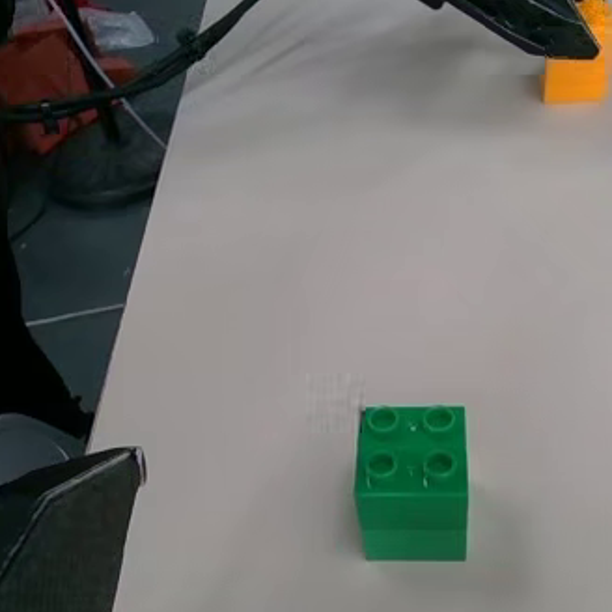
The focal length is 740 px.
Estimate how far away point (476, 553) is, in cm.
21.8
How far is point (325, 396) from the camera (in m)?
0.264
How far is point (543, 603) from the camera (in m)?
0.204
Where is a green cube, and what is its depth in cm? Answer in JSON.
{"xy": [413, 467], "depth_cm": 19.7}
